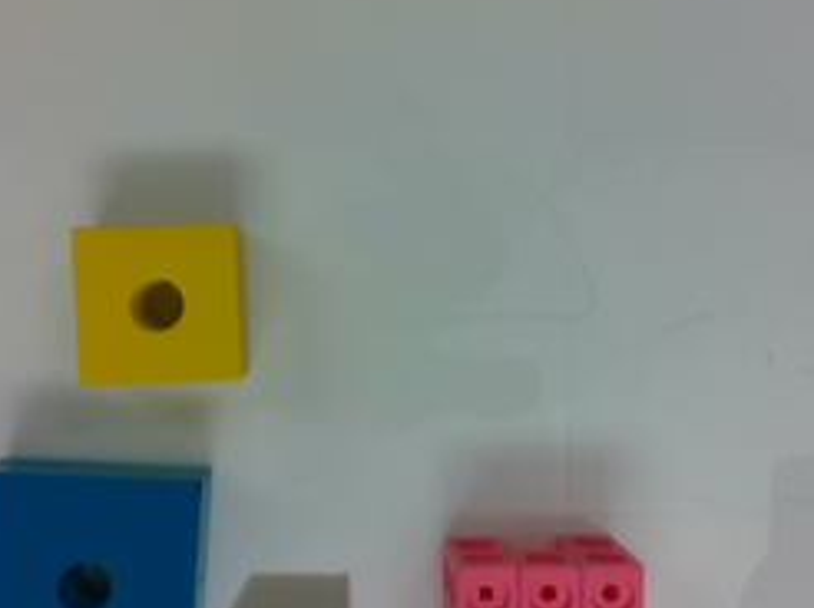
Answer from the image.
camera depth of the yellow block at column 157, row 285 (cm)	33.0
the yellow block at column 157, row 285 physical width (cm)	5.1
